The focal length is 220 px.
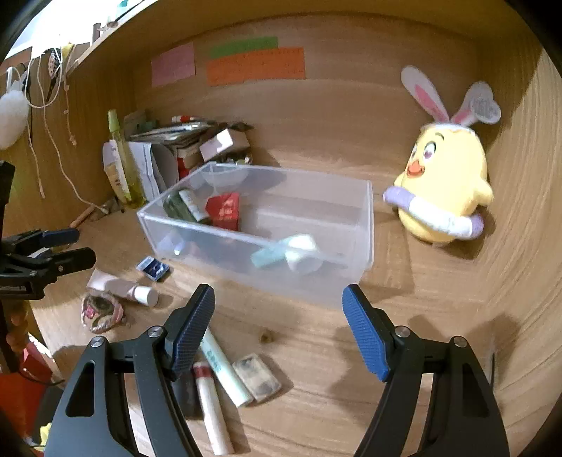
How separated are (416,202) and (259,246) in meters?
0.191

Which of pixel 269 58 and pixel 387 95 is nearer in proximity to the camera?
pixel 387 95

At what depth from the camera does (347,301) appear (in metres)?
0.107

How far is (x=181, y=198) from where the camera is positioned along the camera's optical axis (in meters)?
0.227

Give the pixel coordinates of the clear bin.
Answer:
[365, 225]

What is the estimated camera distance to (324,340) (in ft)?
0.594

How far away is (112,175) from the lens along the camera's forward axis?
0.362 m

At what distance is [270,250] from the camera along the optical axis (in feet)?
0.601

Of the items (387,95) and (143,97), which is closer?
(387,95)

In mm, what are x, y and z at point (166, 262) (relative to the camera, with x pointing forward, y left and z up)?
(269, 152, -40)

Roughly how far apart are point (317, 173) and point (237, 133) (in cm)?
19.8

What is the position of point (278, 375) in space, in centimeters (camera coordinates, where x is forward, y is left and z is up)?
(15.6, -0.1, -12.0)

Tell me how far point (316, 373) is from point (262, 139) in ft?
1.333

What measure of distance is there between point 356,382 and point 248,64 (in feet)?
1.630

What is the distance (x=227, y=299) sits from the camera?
223 mm

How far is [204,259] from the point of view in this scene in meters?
0.235

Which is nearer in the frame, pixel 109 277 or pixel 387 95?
pixel 109 277

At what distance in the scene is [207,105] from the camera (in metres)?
0.397
